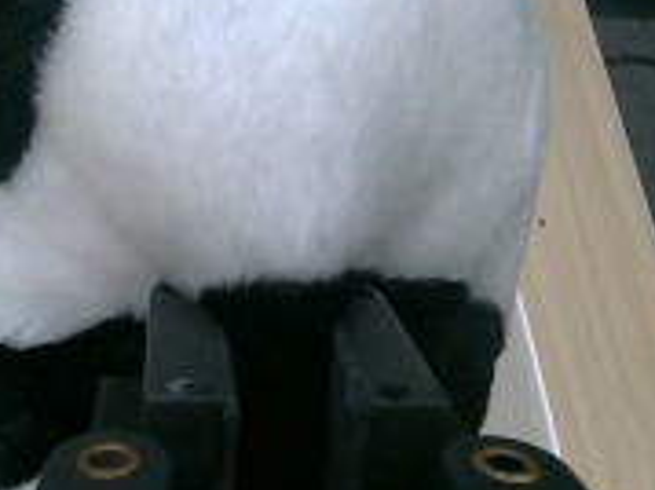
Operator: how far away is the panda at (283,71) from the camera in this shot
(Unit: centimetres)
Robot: 10.3cm.
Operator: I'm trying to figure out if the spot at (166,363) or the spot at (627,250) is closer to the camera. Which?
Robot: The spot at (166,363).
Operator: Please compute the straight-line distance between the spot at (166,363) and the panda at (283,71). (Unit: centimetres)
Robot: 4.4cm.
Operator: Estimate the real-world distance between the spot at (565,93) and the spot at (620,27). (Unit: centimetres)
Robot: 113.7cm.
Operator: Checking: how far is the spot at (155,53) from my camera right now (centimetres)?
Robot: 10.0cm.
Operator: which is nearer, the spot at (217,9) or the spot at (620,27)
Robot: The spot at (217,9).
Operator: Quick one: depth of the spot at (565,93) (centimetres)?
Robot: 53.3cm.
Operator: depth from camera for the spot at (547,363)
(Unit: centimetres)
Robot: 45.4cm.
